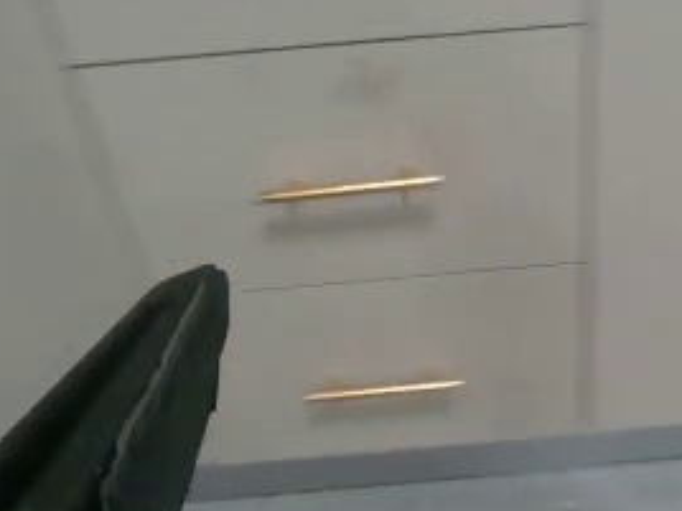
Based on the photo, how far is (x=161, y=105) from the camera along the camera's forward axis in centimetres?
70.0

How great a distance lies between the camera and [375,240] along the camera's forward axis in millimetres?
756

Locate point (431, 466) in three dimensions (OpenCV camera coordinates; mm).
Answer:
(103, 243, 934)

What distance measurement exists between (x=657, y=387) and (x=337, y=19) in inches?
19.64

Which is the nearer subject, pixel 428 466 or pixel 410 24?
pixel 410 24

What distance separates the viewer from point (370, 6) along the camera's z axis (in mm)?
641

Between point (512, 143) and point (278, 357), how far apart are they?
1.048 ft

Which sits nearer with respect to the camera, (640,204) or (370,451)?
(640,204)

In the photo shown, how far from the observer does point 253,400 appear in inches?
34.50

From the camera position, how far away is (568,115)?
675 mm

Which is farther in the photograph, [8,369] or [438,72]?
[8,369]

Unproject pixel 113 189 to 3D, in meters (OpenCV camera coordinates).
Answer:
(-0.188, -0.054, 0.747)

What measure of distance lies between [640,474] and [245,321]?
477 millimetres

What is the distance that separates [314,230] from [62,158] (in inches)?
8.34

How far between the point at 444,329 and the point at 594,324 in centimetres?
14.9

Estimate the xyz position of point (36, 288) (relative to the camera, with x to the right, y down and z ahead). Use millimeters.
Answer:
(-273, 33, 813)

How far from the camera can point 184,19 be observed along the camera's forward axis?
66.0 cm

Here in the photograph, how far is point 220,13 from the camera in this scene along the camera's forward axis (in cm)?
65.5

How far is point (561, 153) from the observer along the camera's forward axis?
69.4 centimetres

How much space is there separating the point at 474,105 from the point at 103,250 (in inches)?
13.96

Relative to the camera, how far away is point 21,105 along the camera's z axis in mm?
711
